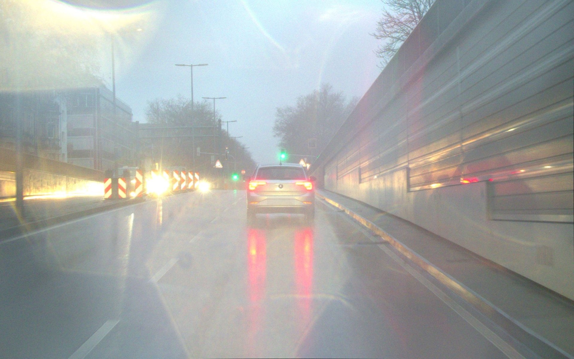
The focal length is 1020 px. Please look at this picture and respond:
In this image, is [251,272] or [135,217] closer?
[251,272]

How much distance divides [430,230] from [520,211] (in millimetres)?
7143

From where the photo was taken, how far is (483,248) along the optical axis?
13832 millimetres

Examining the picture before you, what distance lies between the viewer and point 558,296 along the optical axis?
10.1 m

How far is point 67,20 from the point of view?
70.5 metres

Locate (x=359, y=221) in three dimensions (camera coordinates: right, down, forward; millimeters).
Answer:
(1781, 1078, 24534)

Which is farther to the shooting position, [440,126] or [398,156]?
[398,156]

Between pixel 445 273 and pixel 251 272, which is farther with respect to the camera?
pixel 251 272

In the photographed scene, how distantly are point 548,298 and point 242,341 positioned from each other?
3.20 m

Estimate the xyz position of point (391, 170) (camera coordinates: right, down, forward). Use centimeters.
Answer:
(273, -13, 2636)

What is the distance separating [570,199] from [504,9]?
347 cm

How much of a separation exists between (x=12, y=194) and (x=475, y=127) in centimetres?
4193

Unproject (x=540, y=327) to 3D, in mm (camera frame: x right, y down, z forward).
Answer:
(2098, 1240, 8430)

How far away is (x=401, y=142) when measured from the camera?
23.8m

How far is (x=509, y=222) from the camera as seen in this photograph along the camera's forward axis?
1273 centimetres

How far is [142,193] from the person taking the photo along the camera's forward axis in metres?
38.7

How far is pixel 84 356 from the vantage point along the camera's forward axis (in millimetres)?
7784

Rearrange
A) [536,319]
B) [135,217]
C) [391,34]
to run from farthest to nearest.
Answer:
[391,34]
[135,217]
[536,319]

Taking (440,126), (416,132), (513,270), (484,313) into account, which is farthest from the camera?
(416,132)

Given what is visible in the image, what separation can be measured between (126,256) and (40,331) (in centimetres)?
2810

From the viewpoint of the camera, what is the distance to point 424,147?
64.6 feet

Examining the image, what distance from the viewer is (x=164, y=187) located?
4390 cm

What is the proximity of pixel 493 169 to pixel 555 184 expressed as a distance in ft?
10.3
